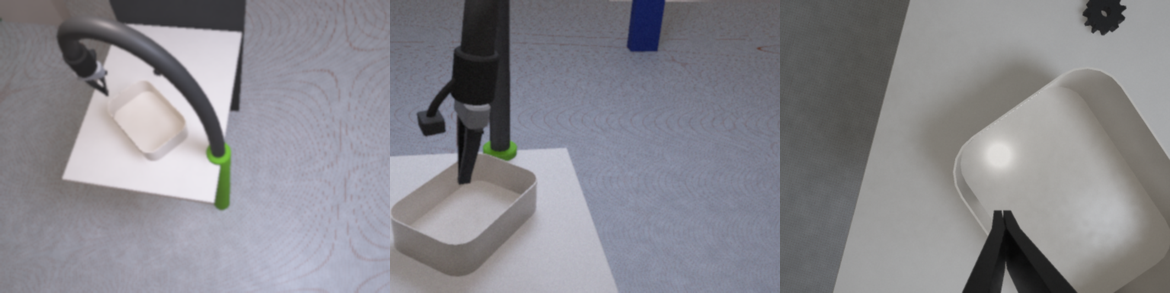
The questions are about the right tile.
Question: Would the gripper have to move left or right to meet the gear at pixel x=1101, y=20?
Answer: right

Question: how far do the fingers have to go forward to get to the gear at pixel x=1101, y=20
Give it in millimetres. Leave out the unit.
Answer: 203

